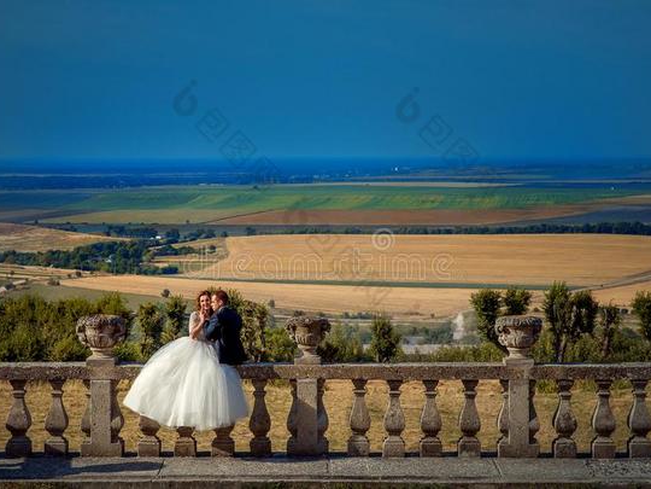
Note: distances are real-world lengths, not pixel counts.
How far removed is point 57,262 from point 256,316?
114 ft

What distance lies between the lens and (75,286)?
4020cm

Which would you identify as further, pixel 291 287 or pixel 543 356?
pixel 291 287

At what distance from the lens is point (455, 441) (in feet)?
45.0

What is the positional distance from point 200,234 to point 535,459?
62.4 metres

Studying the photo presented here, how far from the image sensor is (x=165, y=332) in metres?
20.9

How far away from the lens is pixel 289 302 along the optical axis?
3929 cm

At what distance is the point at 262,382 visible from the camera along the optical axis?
1015cm

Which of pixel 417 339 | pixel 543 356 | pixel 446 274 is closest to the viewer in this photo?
pixel 543 356

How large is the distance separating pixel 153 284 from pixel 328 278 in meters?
12.7

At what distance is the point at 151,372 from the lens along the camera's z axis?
9.94 metres

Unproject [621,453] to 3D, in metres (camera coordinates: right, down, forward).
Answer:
(2.87, 2.02, 10.31)

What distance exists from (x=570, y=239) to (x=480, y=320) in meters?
45.7

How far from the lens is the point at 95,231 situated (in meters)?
78.3

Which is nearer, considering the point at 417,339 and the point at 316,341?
the point at 316,341

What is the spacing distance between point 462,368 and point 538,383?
788cm

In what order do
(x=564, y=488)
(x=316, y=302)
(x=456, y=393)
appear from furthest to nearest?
(x=316, y=302) → (x=456, y=393) → (x=564, y=488)

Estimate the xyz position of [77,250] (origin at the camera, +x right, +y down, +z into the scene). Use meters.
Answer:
(-13.91, 0.34, 59.96)

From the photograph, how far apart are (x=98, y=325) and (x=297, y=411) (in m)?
2.05

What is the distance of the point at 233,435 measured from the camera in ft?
45.2

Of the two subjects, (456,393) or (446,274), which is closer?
(456,393)

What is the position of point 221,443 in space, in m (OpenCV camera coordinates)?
(-1.00, 1.91, 10.23)

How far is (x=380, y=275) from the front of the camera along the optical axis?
51.9 meters
